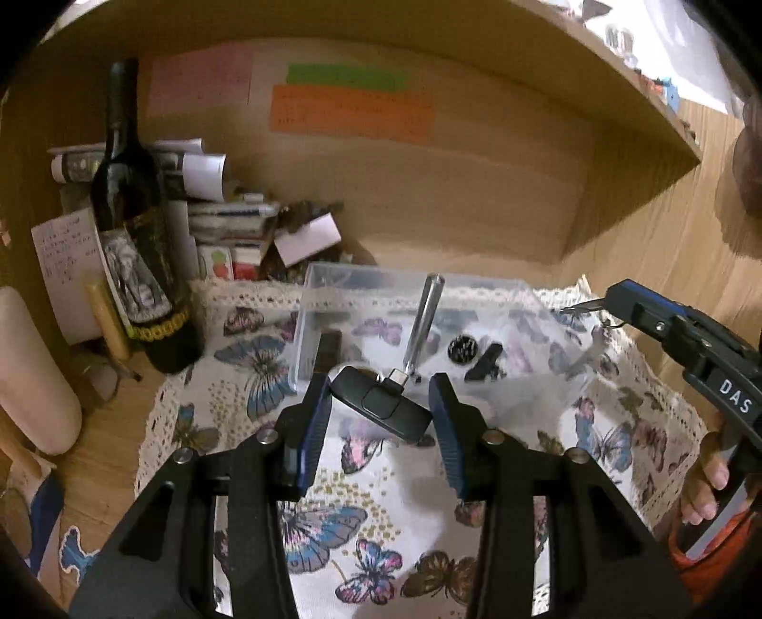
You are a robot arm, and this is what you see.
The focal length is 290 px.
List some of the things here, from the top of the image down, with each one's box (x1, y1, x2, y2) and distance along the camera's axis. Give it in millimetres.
1. green sticky note: [287, 64, 405, 92]; 269 mm
2. orange sticky note: [270, 85, 435, 145]; 313 mm
3. pink sticky note: [274, 213, 341, 268]; 315 mm
4. clear plastic box: [289, 263, 592, 439]; 359 mm
5. silver metal tube: [403, 274, 445, 376]; 234 mm

